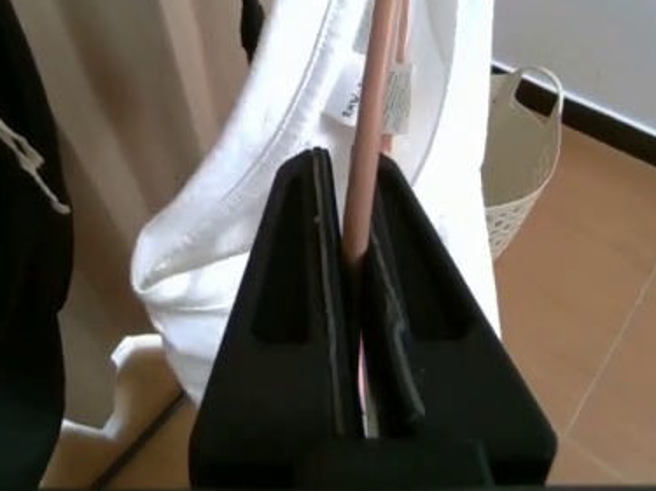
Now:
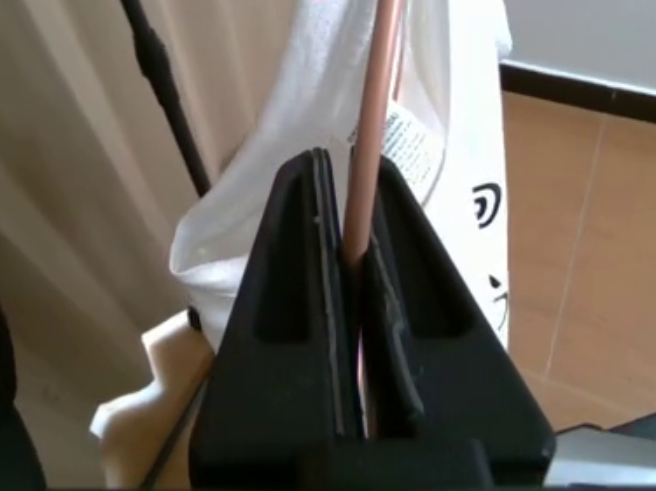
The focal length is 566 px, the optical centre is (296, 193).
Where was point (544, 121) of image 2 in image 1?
[632, 179]
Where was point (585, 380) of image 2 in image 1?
[605, 448]
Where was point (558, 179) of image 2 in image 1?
[631, 241]
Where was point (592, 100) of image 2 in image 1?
out of view
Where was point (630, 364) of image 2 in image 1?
out of view
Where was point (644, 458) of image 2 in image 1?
out of view
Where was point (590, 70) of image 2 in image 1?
out of view
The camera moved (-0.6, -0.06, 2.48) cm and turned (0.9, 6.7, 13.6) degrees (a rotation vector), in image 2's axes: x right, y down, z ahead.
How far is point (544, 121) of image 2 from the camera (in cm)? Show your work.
Match in image 1: (632, 179)
Lens distortion: small
Without the rotation = (632, 179) rotated by (-0.9, -6.7, -13.6) degrees = (537, 122)
Parallax in x = 537 − 544 = -7 px, too small to triangulate
Depth by eye ≈ 153.4 cm
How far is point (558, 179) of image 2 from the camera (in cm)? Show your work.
Match in image 1: (631, 241)
Lens distortion: small
Without the rotation = (631, 241) rotated by (-0.9, -6.7, -13.6) degrees = (550, 179)
Parallax in x = 550 − 558 = -8 px, too small to triangulate
Depth by eye ≈ 141.3 cm
